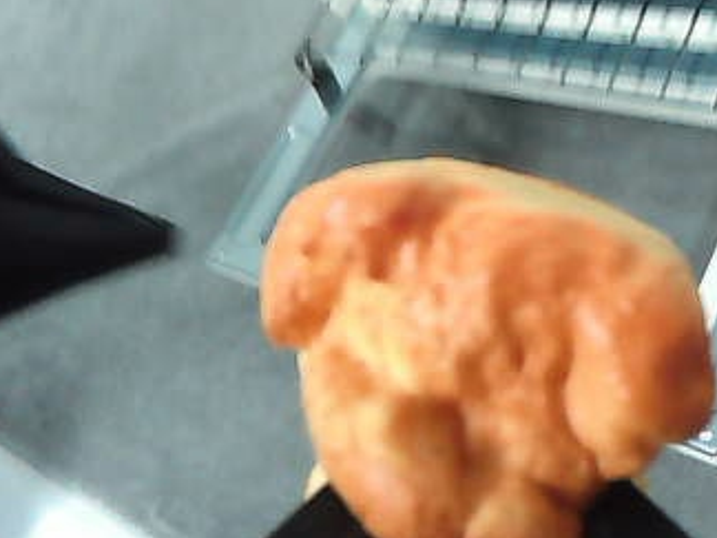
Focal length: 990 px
### Distance of the bread @ (487, 364) from the lens? Answer in inches. Use a full sentence.
By my estimate, the bread @ (487, 364) is 3.6 in from the camera.

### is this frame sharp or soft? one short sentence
It's soft, with noticeable blur across the whole frame.

### Which of these is closer to the viewer: the spot at (406, 286) or the spot at (399, 58)? Use a full sentence.
Depth-wise, of the spot at (406, 286) and the spot at (399, 58), the nearer is the spot at (406, 286).

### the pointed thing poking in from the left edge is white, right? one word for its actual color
Black

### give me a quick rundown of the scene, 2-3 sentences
A lumpy, golden-brown bread-like item fills the lower middle and right of the view, with black parts, likely the gripper, at its base. Behind it is a pale, see-through or metallic frame with a grid-like section at the top, on a grey surface. A dark pointed shape comes in from the left edge.

